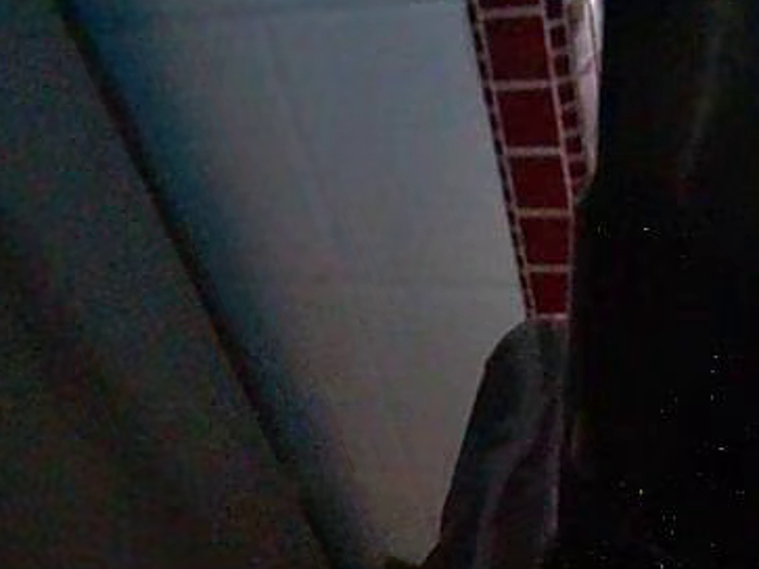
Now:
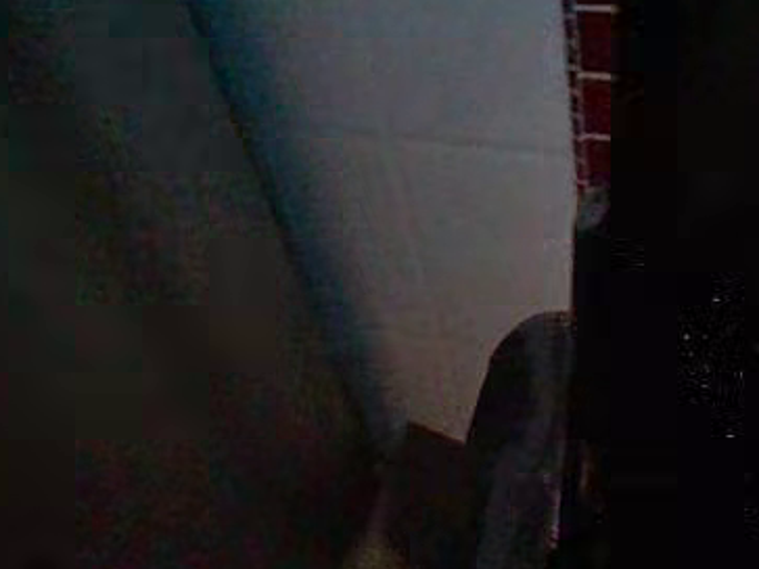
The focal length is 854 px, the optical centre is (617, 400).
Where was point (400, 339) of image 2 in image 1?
[371, 474]
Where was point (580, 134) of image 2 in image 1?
[524, 268]
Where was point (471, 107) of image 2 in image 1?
[419, 249]
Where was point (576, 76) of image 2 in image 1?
[514, 215]
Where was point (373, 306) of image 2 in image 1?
[342, 444]
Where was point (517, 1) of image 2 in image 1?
[452, 149]
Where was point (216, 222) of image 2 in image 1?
[175, 377]
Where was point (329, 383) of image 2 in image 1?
[299, 525]
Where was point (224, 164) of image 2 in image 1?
[182, 320]
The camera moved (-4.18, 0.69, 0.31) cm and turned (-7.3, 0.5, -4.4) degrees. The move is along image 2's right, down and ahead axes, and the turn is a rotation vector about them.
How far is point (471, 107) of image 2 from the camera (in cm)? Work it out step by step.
Match in image 1: (419, 249)
Lens distortion: small
With the camera's turn undone = (419, 249) rotated by (7.3, -0.5, 4.4) degrees = (421, 117)
Parallax in x = 421 - 471 = -50 px
Pixels from centre = 421 - 617 = -196 px
Depth = (focal length · move right - pixels from centre · move ahead) / parallax = (854 · (-4.18) - (-196) · 0.31) / (-50) = (-3569.72 - (-60.76)) / (-50) = -3508.96 / (-50) = 70.2 cm
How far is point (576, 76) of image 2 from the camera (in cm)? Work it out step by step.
Match in image 1: (514, 215)
Lens distortion: small
With the camera's turn undone = (514, 215) rotated by (7.3, -0.5, 4.4) degrees = (522, 89)
Parallax in x = 522 - 576 = -54 px
Pixels from centre = 522 - 617 = -95 px
Depth = (focal length · move right - pixels from centre · move ahead) / parallax = (854 · (-4.18) - (-95) · 0.31) / (-54) = (-3569.72 - (-29.45)) / (-54) = -3540.27 / (-54) = 65.6 cm
